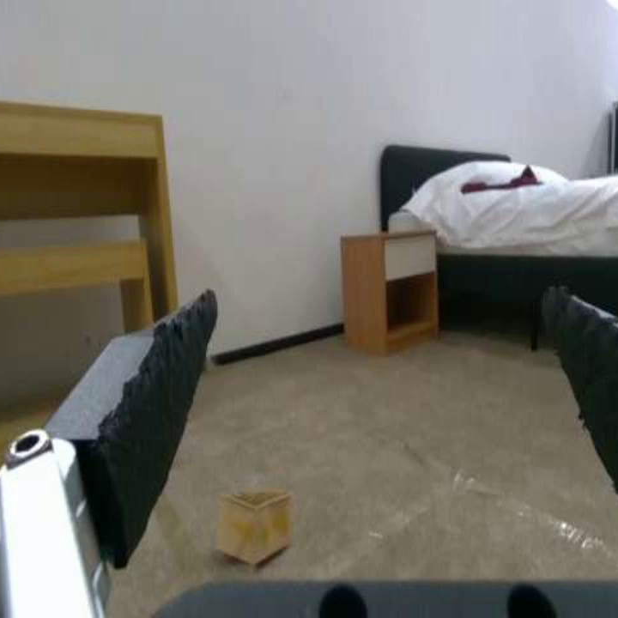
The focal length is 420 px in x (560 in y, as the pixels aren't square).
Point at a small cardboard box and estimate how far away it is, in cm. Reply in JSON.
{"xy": [255, 525], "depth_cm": 81.1}
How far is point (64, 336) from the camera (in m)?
1.657
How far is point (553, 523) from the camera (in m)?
0.856
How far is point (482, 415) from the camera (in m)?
1.333
